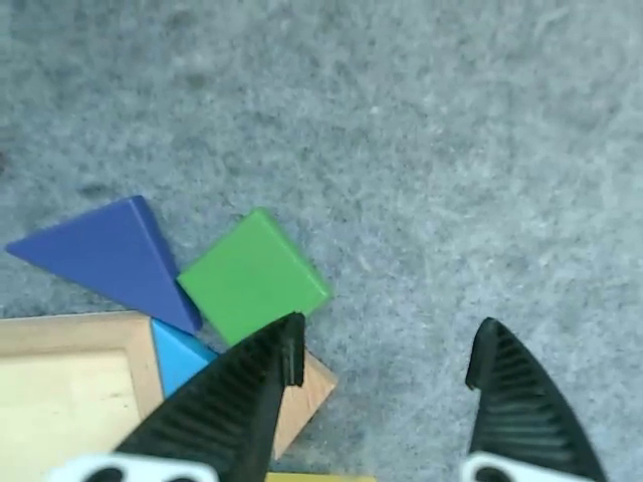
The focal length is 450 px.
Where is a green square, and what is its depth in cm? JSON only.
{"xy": [250, 276], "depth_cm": 13.7}
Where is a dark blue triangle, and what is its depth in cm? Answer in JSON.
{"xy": [104, 255], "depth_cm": 14.0}
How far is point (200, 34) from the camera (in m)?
0.13
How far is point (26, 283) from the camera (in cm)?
15.4
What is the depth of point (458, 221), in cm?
14.0
